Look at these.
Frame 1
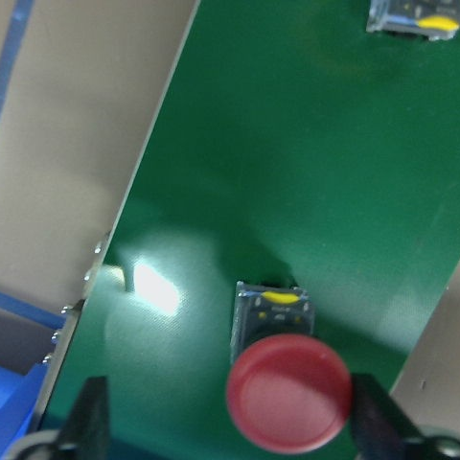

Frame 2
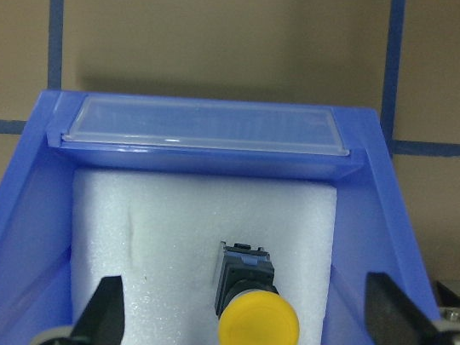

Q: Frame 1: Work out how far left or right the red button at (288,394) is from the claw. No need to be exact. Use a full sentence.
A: The side offset from the fingertips to the red button at (288,394) works out to 2cm to the right.
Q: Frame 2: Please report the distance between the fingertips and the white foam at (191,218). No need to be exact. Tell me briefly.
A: Distance from the fingertips to the white foam at (191,218): 10cm.
